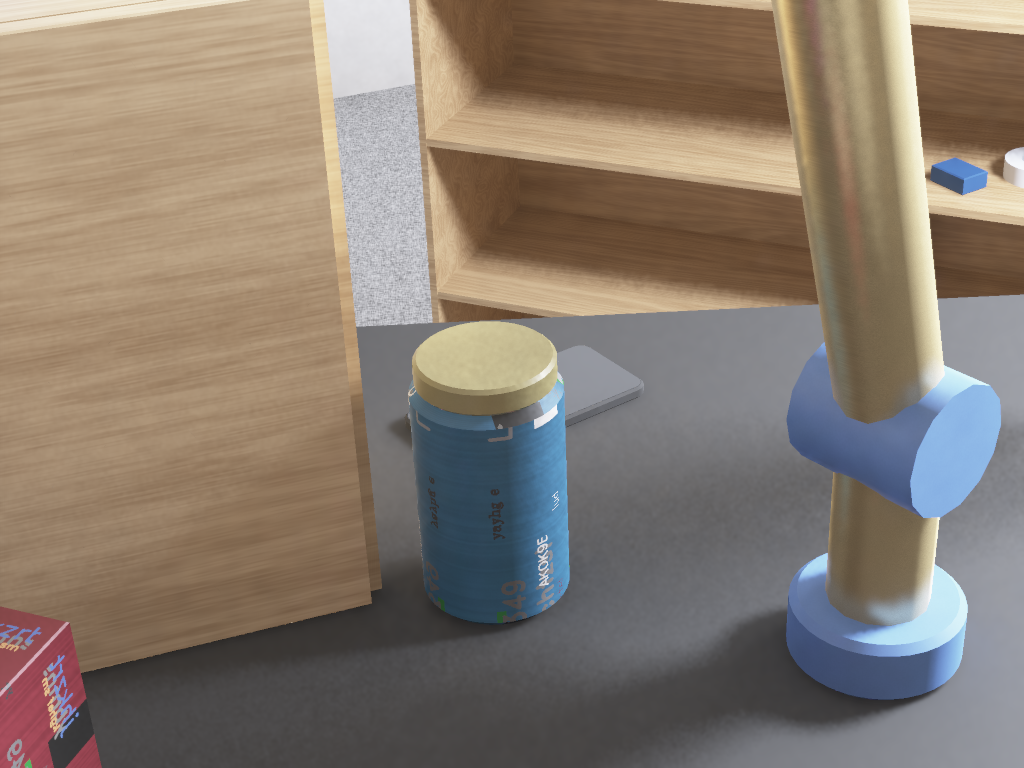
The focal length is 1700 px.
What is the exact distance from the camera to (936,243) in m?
1.925

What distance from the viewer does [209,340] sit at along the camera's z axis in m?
0.806

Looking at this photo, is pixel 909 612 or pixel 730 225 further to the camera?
pixel 730 225

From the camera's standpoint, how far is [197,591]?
87.2 cm

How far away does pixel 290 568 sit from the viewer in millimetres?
885

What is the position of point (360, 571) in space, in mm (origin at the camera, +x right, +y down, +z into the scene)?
(-80, 100, 900)

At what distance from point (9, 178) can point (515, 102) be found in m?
1.225

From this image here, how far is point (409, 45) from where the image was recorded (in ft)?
11.578

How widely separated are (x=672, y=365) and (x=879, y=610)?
330 millimetres

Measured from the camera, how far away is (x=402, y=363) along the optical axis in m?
1.140

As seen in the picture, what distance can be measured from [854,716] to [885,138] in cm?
30.4

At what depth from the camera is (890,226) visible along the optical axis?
0.696m

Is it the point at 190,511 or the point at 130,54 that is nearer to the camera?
the point at 130,54

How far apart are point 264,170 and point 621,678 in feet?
1.017

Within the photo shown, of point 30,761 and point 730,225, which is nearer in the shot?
point 30,761

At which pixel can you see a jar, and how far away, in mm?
(490, 471), 841 mm

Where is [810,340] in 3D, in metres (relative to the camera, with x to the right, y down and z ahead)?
(0.201, -0.029, 1.144)

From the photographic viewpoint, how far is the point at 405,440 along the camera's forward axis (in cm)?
105.7
